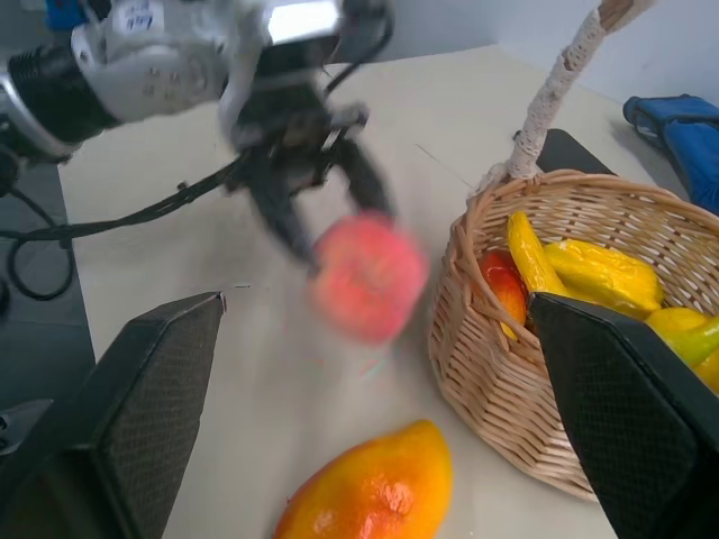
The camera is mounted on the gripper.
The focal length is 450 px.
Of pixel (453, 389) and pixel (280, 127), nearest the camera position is pixel (280, 127).
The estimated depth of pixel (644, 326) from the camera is 2.9 inches.
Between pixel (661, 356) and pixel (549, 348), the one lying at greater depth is pixel (549, 348).
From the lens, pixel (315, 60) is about 8.2 inches away.
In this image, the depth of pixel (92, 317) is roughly 13.2 inches.
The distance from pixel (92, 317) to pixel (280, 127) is 8.9 inches.
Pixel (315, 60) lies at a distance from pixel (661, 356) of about 7.6 inches.
